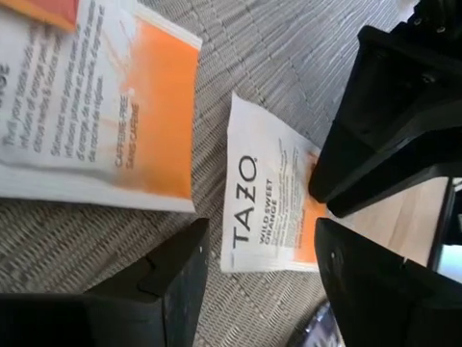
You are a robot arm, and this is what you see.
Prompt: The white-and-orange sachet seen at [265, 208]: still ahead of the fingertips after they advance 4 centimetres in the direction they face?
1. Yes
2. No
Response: 2

